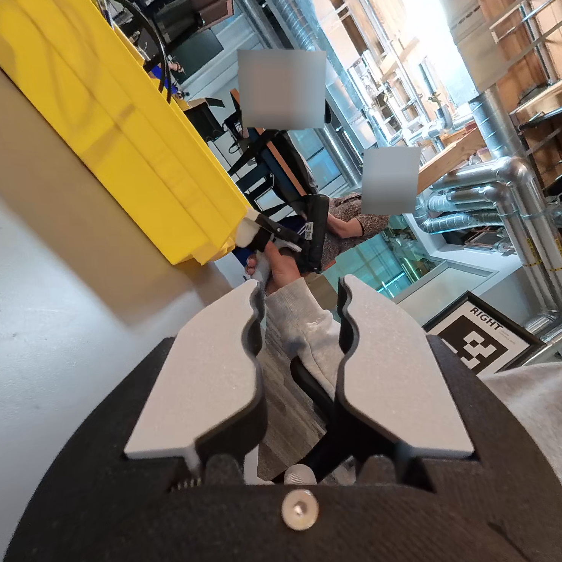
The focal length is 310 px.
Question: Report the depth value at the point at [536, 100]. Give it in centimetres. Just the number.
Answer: 233.8

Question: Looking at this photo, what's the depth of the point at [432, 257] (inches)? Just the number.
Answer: 171.8

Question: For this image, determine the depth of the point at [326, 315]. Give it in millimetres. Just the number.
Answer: 472

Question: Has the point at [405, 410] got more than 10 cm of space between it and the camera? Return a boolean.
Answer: false

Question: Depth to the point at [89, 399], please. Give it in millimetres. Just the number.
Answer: 148

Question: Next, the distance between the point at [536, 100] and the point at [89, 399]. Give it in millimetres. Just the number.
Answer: 3376

